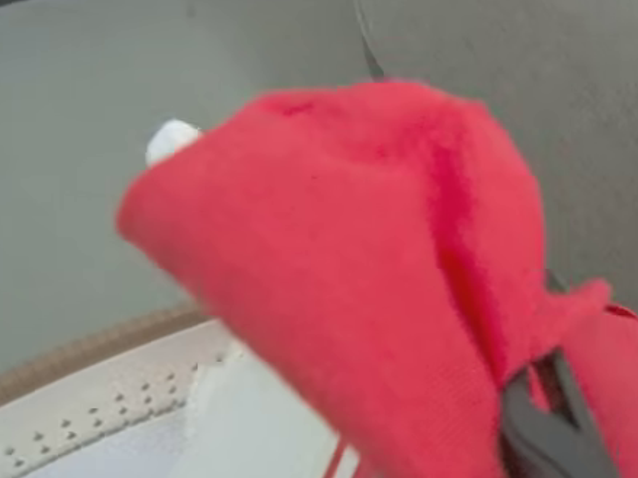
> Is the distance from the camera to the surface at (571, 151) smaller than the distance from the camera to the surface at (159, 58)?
Yes.
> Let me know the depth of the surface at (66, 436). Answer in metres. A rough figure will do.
About 0.38 m.
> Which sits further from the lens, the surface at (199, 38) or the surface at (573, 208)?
The surface at (199, 38).
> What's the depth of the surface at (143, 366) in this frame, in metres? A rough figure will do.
About 0.37 m.
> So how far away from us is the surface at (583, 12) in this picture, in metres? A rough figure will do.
About 0.35 m.
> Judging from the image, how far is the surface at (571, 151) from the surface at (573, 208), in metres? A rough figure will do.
About 0.04 m.
